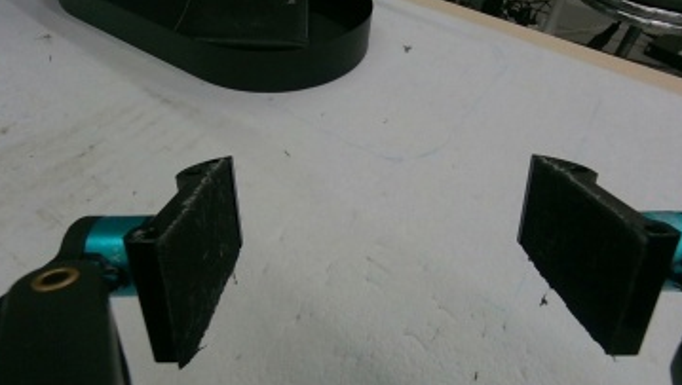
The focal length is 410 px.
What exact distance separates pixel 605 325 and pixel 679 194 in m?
0.209

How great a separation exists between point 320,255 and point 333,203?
3.3cm

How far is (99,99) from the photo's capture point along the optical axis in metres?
0.267

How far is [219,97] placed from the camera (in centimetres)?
27.4

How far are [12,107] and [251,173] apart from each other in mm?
162

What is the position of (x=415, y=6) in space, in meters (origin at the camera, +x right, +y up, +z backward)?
(0.068, 0.172, -0.384)

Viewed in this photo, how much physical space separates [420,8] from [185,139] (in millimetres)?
255

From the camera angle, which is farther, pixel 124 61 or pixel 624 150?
pixel 124 61

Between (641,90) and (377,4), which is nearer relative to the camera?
(641,90)

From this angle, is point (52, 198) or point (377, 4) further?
point (377, 4)

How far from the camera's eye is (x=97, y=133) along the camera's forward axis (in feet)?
0.802

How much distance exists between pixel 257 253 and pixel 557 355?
135 millimetres

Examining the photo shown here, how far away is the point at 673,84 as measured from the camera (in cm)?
31.5

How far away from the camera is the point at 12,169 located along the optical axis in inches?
8.73

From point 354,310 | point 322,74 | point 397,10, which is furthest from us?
point 397,10

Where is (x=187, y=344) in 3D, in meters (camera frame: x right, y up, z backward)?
(-0.031, -0.030, -0.082)

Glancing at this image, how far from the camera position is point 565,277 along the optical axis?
0.298ft

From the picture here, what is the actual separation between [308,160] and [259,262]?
0.072 metres

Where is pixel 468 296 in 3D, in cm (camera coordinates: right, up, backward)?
(5.6, -4.6, -18.0)

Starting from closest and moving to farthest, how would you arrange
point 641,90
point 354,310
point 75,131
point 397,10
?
point 354,310 < point 75,131 < point 641,90 < point 397,10

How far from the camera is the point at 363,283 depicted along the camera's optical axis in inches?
7.22

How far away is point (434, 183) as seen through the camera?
0.748 feet

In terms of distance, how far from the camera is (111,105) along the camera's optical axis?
0.264 m
